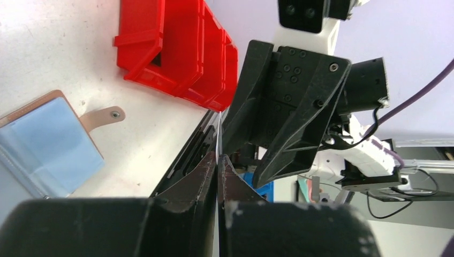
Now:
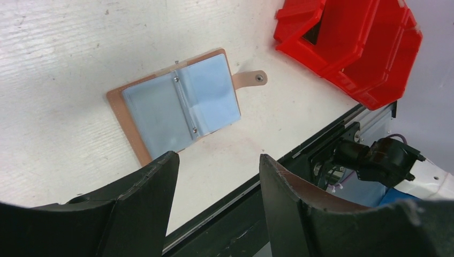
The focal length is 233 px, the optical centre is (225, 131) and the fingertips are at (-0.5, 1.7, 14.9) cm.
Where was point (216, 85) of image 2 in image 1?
[62, 135]
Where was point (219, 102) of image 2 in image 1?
[73, 153]
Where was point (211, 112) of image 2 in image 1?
[65, 169]
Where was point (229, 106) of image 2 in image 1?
[87, 154]
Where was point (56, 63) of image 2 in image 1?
out of view
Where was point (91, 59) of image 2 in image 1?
out of view
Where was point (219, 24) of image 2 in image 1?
[43, 61]
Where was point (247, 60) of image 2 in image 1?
[93, 96]
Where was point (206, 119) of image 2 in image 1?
[61, 179]
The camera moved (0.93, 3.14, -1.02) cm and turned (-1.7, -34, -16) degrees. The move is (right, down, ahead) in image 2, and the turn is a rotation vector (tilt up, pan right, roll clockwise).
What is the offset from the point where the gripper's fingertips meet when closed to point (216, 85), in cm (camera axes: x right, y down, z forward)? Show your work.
Match in image 1: (62, 135)
Lens distortion: small
Without the rotation = (62, 135) rotated by (1.7, 34, 16) degrees = (224, 108)
Parallax in y = 108 - 85 = 23 px
Pixels from centre = 108 - 131 = -23 px
Depth = (focal length * move down - pixels from centre * move ahead) / parallax = (233 * 3.14 - (-23) * (-1.02)) / 23 = (731.62 - 23.46) / 23 = 708.16 / 23 = 30.8 cm
Right of the camera = (x - centre x) * depth / focal length = (216 - 225) * 30.8 / 233 = -1.2 cm
Down from the camera = (y - centre y) * depth / focal length = (85 - 131) * 30.8 / 233 = -6.1 cm
Offset = (right, down, depth) - fingertips = (-1.2, -6.1, 30.8) - (-0.5, 1.7, 14.9) = (-0.7, -7.8, 15.9) cm
If I closed now, would that point be between the fingertips? no
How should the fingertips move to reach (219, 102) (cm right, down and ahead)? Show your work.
Match in image 1: (73, 153)
Lens distortion: small
Without the rotation = (73, 153) rotated by (1.7, 34, 16) degrees = (228, 125)
Parallax in y = 125 - 102 = 23 px
Pixels from centre = 125 - 131 = -6 px
Depth = (focal length * move down - pixels from centre * move ahead) / parallax = (233 * 3.14 - (-6) * (-1.02)) / 23 = (731.62 - 6.12) / 23 = 725.5 / 23 = 31.5 cm
Right of the camera = (x - centre x) * depth / focal length = (219 - 225) * 31.5 / 233 = -0.8 cm
Down from the camera = (y - centre y) * depth / focal length = (102 - 131) * 31.5 / 233 = -3.9 cm
Offset = (right, down, depth) - fingertips = (-0.8, -3.9, 31.5) - (-0.5, 1.7, 14.9) = (-0.3, -5.6, 16.6) cm
If I closed now, would that point be between the fingertips? no
